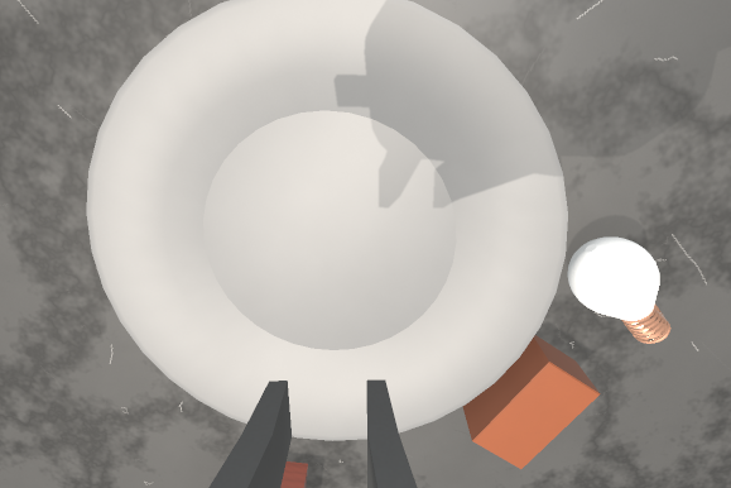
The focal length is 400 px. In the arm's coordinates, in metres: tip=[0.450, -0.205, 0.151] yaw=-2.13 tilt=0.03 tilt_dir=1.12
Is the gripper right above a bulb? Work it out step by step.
Bulb: pixel (620, 285)
Where the gripper would land: (353, 250)
Gap right in the image ≈ 0.118 m
Gap up in the image ≈ -0.003 m
Image right, in the arm's axes = (cos(yaw), sin(yaw)) = (cos(-2.13), sin(-2.13)) = (-0.531, -0.848)
Image up, in the arm's axes = (-sin(yaw), cos(yaw)) = (0.848, -0.531)
Move = gap right × image right + gap up × image up = 0.118 × (-0.531, -0.848) + (-0.003) × (0.848, -0.531) = (-0.065, -0.098) m
Target = tip + move = (0.450, -0.205) + (-0.065, -0.098) = (0.385, -0.303) m
Distance to move = √((-0.065)² + (-0.098)²) = 0.118 m
Lined up (within 0.02 m)? 0.118 ≥ 0.02, so no
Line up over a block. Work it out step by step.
Block: pixel (529, 403)
Where the gripper would land: (353, 250)
Gap right in the image ≈ 0.089 m
Gap up in the image ≈ -0.074 m
Image right, in the arm's axes = (cos(yaw), sin(yaw)) = (cos(-2.13), sin(-2.13)) = (-0.531, -0.848)
Image up, in the arm's axes = (-sin(yaw), cos(yaw)) = (0.848, -0.531)
Move = gap right × image right + gap up × image up = 0.089 × (-0.531, -0.848) + (-0.074) × (0.848, -0.531) = (-0.110, -0.036) m
Target = tip + move = (0.450, -0.205) + (-0.110, -0.036) = (0.340, -0.241) m
Distance to move = √((-0.110)² + (-0.036)²) = 0.116 m
Lined up to begin with (within 0.02 m)? 0.116 ≥ 0.02, so no
